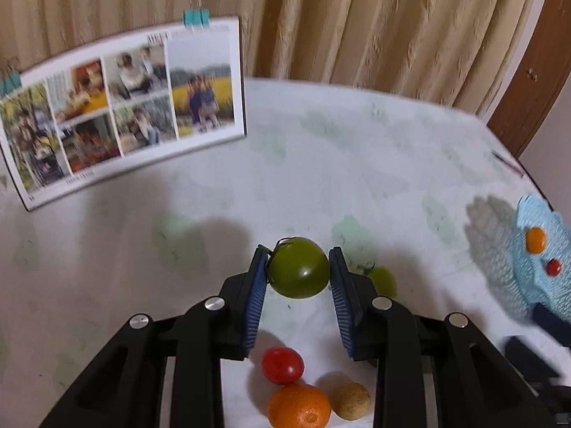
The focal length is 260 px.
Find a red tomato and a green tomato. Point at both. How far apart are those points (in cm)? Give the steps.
Red tomato: pixel (282, 364), depth ~ 12.8 cm
Green tomato: pixel (299, 268), depth ~ 11.7 cm
Gap in the image plane ~ 6.9 cm
Depth gap = 12.8 - 11.7 = 1.1 cm
Straight-line distance = sqrt(gap in the image plane**2 + depth gap**2) = sqrt(6.9**2 + 1.1**2) = 7.0 cm
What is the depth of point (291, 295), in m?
0.122
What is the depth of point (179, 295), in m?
0.165
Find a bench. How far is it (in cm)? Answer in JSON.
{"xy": [343, 148], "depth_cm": 31.5}
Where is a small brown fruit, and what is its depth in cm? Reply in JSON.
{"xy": [352, 401], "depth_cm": 11.6}
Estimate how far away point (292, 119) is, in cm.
33.5
